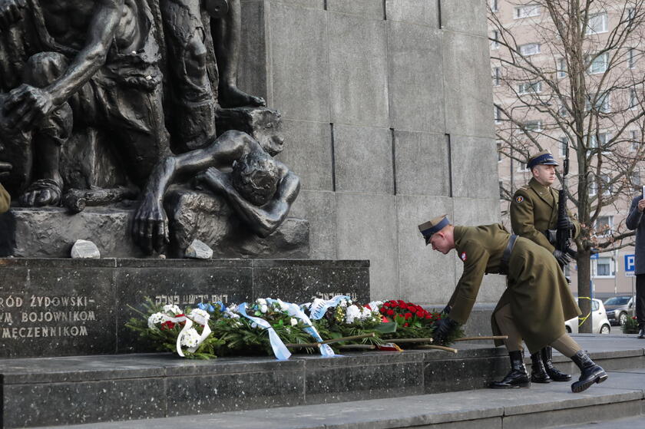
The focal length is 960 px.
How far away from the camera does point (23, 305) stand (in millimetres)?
7438

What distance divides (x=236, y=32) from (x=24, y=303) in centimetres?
437

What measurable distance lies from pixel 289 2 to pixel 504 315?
5.22 m

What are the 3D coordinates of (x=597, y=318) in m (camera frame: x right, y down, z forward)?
(8.22, 3.13, 28.64)

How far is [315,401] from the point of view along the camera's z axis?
7.05 meters

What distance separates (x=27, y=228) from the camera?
7.96 metres

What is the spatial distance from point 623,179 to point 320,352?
1834 centimetres

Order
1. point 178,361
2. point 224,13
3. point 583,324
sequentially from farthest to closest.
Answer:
point 583,324 > point 224,13 > point 178,361

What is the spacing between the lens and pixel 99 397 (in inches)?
241

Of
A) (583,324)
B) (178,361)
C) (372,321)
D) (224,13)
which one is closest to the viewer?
(178,361)

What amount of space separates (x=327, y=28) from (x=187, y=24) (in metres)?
2.64

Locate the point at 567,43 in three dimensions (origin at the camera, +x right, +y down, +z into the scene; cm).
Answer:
(589, -411, 2294)

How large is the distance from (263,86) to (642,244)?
560cm

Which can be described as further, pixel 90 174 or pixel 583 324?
pixel 583 324

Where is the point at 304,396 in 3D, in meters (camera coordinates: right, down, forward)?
(-0.13, 1.33, 7.01)

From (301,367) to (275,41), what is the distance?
556 centimetres

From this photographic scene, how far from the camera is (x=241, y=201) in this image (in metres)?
9.15

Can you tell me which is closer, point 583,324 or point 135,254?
point 135,254

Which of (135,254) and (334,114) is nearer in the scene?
(135,254)

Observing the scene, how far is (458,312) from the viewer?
789cm

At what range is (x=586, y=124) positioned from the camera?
40781mm

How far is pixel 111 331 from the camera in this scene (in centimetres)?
779

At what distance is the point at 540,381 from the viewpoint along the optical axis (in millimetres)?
8438
